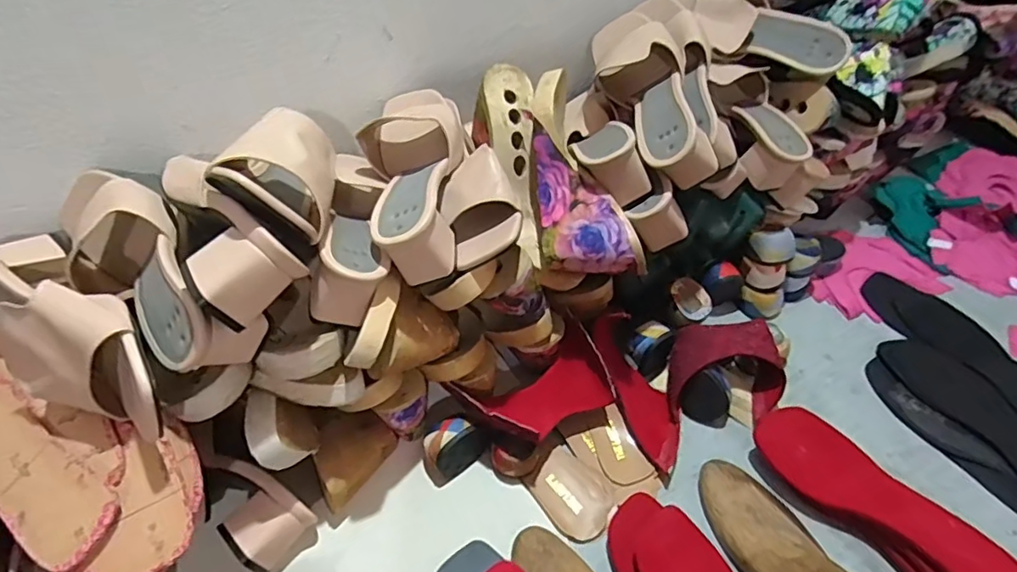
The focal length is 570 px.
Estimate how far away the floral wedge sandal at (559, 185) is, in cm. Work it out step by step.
Opposite edges: (501, 64), (593, 273)
Real size ≈ 23.8 cm
Size in pixels = √((593 − 501)² + (273 − 64)²) = 228 px
Distance from the camera = focal length × real size ÷ size in pixels = 570 × 23.8 ÷ 228 = 59.5 cm
